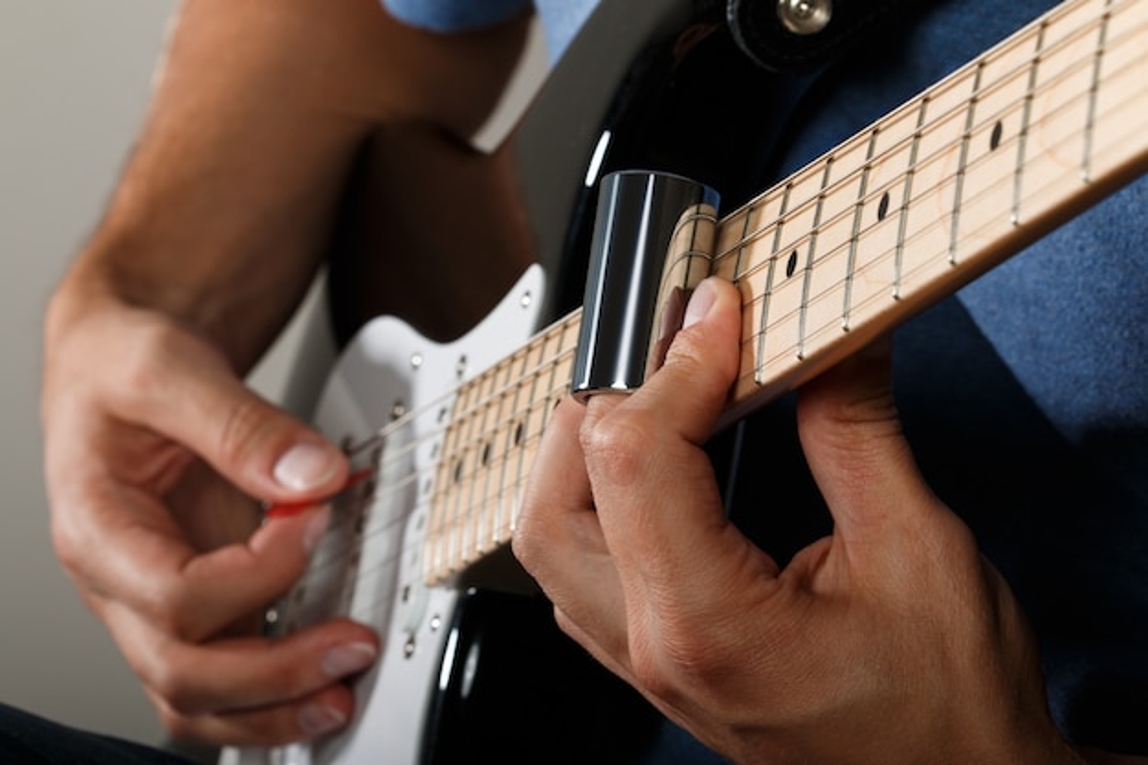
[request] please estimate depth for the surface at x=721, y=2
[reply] About 63.7 cm from the camera.
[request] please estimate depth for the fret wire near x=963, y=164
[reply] About 45.6 cm from the camera.
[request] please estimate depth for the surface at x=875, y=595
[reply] About 50.3 cm from the camera.
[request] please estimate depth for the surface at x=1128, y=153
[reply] About 41.6 cm from the camera.
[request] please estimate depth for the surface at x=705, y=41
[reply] About 64.5 cm from the camera.
